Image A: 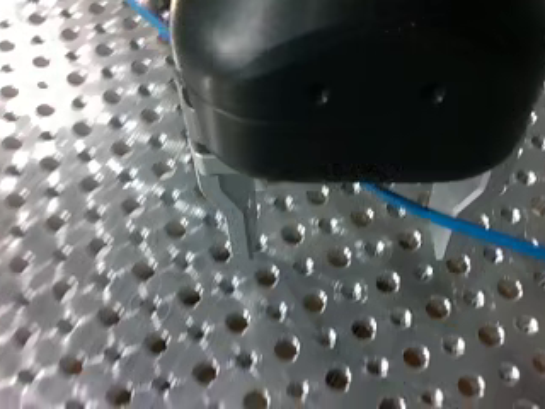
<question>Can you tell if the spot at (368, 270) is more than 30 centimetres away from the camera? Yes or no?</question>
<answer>no</answer>
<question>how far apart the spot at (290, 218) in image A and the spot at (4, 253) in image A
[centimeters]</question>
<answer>10.7</answer>
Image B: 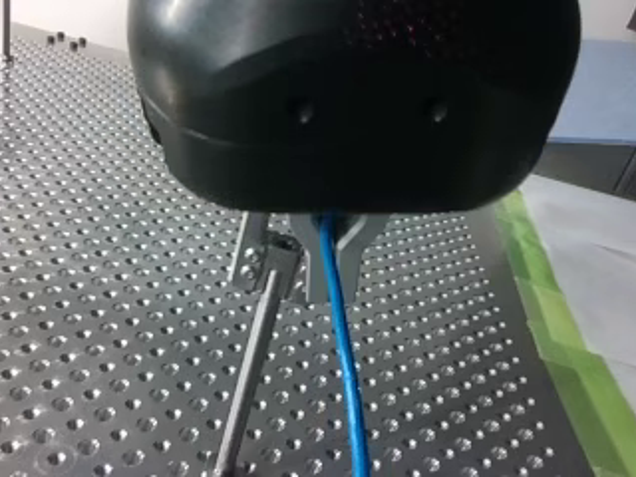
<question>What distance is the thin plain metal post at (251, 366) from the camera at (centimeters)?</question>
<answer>22.6</answer>
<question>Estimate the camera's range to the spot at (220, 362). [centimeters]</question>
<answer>32.5</answer>
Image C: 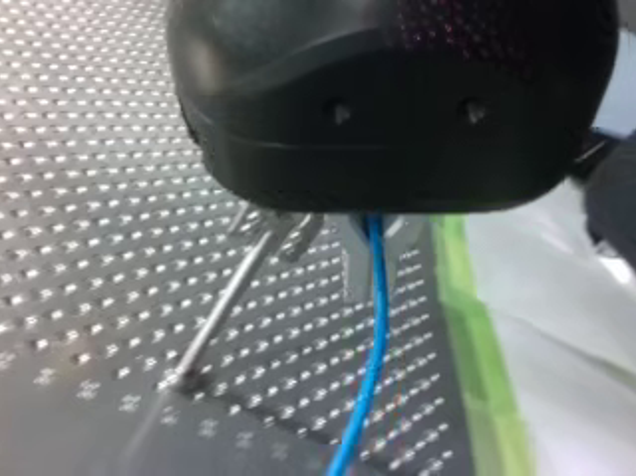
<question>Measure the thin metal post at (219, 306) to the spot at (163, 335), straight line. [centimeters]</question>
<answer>6.5</answer>
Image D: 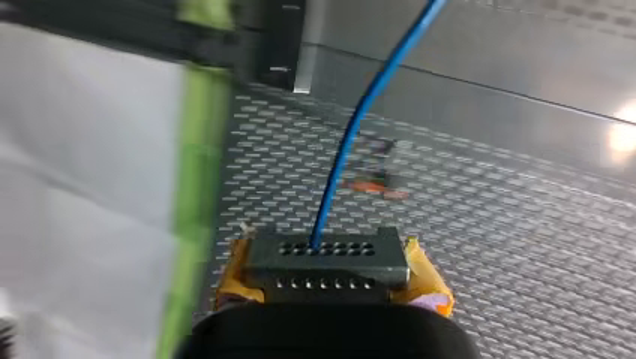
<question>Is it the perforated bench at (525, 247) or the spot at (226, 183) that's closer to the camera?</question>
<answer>perforated bench at (525, 247)</answer>
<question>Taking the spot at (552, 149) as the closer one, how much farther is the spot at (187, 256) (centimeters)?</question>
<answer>14.4</answer>
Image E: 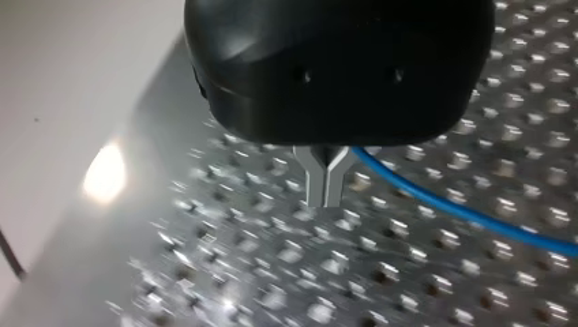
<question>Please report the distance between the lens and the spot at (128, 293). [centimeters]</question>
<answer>17.6</answer>
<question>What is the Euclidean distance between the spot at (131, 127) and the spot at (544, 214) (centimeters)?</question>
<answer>20.4</answer>
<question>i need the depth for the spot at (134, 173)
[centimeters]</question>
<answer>20.9</answer>
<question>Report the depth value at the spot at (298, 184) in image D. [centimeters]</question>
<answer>50.2</answer>
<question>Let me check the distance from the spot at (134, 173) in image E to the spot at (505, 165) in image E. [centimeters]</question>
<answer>17.6</answer>
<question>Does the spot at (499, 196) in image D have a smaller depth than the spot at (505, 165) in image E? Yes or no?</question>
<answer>no</answer>
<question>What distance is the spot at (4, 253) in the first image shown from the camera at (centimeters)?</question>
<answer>20.0</answer>
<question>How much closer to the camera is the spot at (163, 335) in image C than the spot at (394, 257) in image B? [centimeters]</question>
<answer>16.4</answer>
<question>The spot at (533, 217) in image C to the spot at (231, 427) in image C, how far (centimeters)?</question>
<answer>57.2</answer>
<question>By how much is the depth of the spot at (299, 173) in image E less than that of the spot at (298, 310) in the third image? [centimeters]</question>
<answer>20.0</answer>
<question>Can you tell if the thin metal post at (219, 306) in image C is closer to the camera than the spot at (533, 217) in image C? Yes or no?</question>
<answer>yes</answer>
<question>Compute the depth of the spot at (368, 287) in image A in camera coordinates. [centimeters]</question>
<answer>18.9</answer>
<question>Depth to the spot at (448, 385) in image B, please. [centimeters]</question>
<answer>36.3</answer>
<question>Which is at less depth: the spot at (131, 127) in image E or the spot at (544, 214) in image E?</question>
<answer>spot at (544, 214) in image E</answer>
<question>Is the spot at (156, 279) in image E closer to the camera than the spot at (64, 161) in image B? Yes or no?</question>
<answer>yes</answer>
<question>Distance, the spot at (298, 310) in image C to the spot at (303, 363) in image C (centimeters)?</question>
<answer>4.4</answer>
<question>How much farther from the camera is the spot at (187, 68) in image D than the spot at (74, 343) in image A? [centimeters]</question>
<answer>31.4</answer>
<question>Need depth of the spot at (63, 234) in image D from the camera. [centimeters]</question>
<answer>62.4</answer>
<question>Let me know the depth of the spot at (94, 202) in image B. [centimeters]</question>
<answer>44.2</answer>
